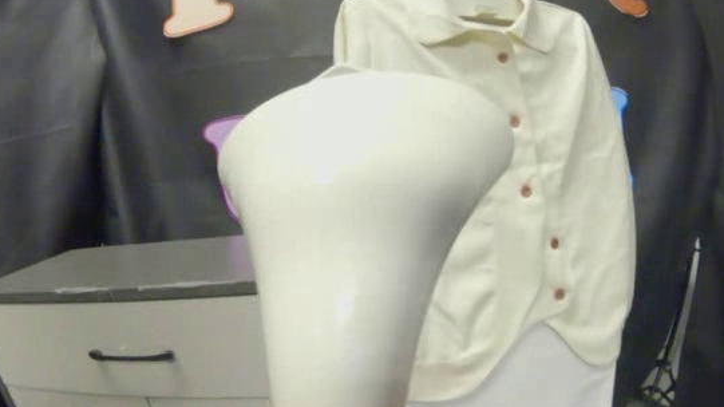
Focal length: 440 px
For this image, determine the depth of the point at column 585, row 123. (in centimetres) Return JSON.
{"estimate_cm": 54.6}

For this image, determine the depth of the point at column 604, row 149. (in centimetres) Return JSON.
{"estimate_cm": 55.2}

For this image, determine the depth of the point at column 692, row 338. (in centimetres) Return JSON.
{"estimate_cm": 103.1}

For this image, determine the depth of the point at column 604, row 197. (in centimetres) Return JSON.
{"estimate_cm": 54.9}

